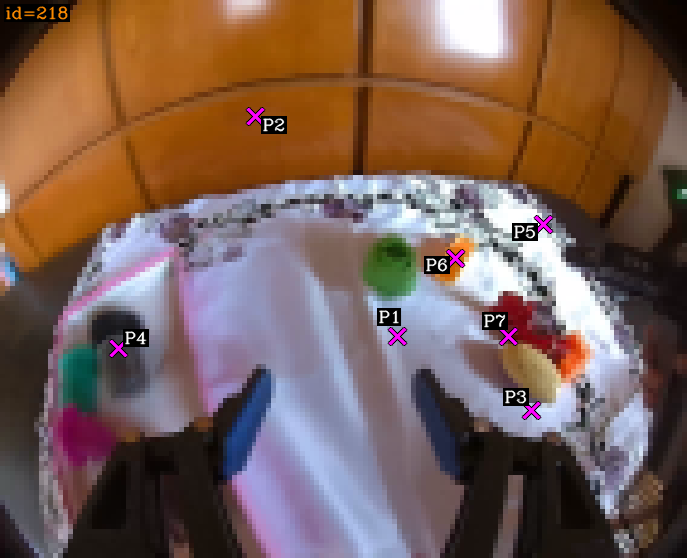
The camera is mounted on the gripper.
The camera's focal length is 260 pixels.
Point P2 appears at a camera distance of 305 mm.
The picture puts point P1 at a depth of 217 mm.
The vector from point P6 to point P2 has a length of 337 mm.
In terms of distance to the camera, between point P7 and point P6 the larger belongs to point P6.
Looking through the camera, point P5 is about 345 mm away.
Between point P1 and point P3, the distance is 143 mm.
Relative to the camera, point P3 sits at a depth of 172 mm.
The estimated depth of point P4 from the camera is 146 mm.
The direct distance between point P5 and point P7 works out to 284 mm.
